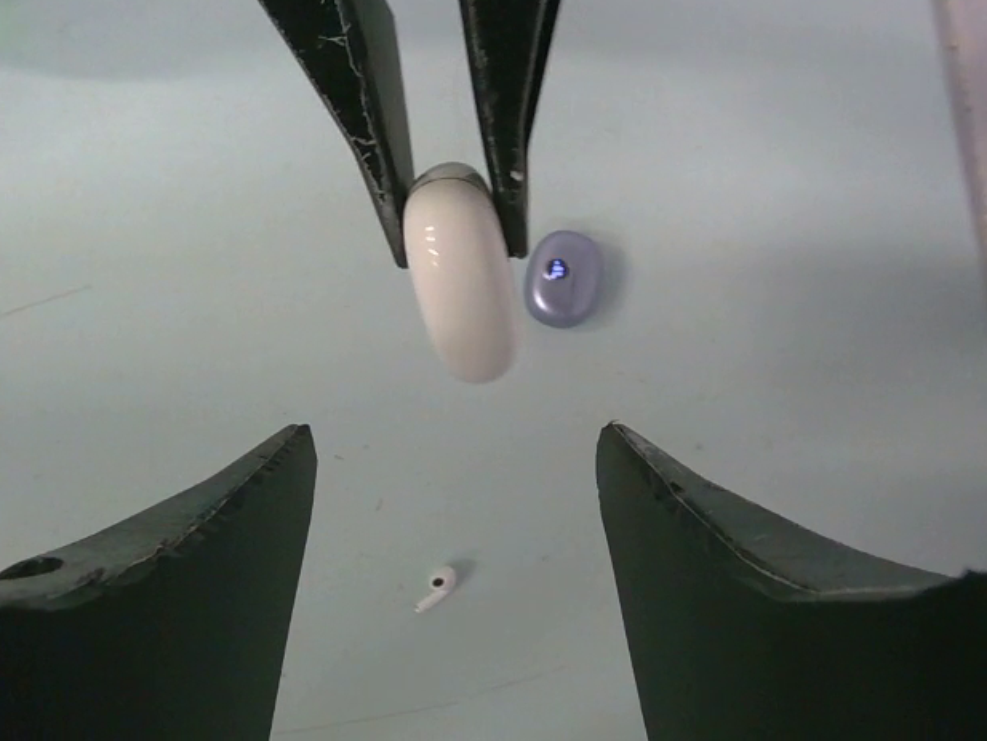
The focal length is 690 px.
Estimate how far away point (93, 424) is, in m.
0.397
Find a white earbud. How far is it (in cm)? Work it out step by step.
Pixel: (445, 576)
Edges: (416, 609), (455, 569)
Size in the image = √((455 − 416)² + (609 − 569)²) = 56 px
Actual size ≈ 3.3 cm
Depth = focal length × actual size ÷ size in the image = 690 × 3.3 ÷ 56 = 40.7 cm
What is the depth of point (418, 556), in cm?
41.3
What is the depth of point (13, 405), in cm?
39.2
